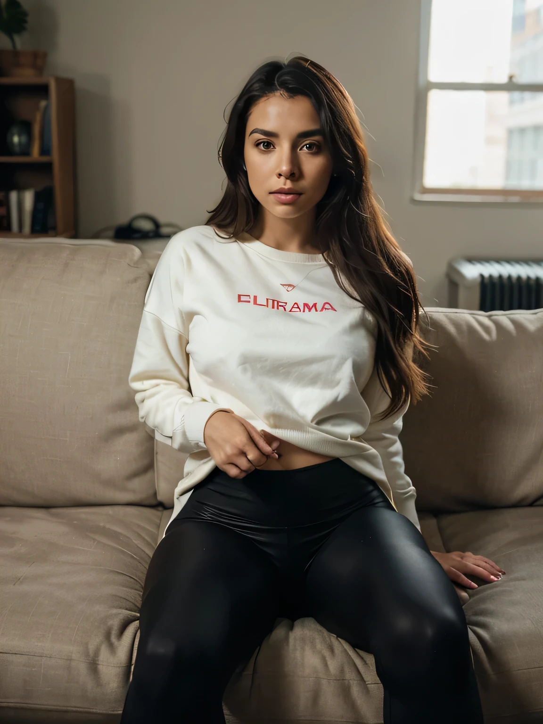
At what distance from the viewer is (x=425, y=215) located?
3.70 meters

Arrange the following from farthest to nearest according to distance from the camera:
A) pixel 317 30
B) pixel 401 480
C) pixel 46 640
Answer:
1. pixel 317 30
2. pixel 401 480
3. pixel 46 640

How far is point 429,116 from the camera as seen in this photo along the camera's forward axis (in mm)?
3734

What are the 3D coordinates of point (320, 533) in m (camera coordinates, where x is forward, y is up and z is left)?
(1.07, -0.27, -0.08)

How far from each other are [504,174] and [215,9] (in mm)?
1813

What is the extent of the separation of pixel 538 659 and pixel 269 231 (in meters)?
0.84

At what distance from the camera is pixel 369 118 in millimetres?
3578

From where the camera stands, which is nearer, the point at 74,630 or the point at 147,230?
the point at 74,630

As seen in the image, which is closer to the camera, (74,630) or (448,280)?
(74,630)

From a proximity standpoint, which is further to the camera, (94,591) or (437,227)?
(437,227)

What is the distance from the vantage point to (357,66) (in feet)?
11.6

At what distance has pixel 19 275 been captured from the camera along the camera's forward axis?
4.76 feet

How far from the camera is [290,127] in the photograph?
115 cm

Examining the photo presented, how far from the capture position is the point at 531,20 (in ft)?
11.9

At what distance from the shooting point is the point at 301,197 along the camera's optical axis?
1.17m

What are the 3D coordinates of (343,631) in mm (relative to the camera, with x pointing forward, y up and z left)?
(1003, -403, -108)

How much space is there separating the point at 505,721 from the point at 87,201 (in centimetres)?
335

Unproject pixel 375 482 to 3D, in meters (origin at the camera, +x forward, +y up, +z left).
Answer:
(1.16, -0.21, -0.18)

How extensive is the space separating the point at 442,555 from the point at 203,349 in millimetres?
568

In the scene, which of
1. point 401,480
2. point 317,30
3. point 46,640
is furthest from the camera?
point 317,30

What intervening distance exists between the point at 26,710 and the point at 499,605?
29.8 inches

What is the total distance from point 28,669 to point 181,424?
43cm

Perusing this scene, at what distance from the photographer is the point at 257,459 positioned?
1.00 m
